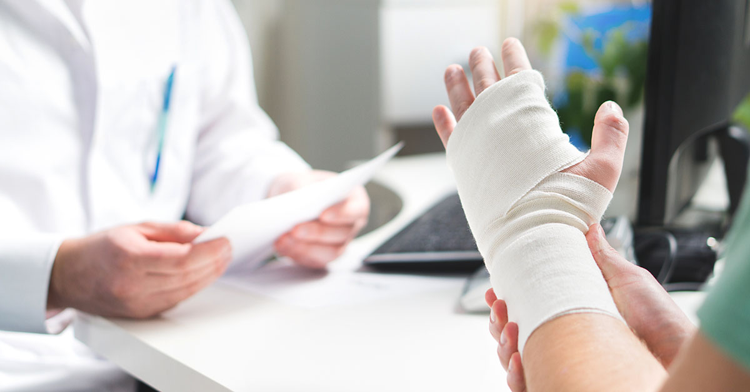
Operator: I want to know how far the folded paper sheet at (287, 212) is from the camera.
Robot: I'd say 725 millimetres.
Operator: Depth of the point at (637, 39) from the viewer?
Robot: It's about 1270 millimetres away.
Operator: Let me know the depth of the pen in breast pocket at (162, 127).
Robot: The camera is 964 millimetres from the pen in breast pocket at (162, 127).
Operator: depth from camera for the black computer keyboard at (432, 243)
Robot: Roughly 826 millimetres.
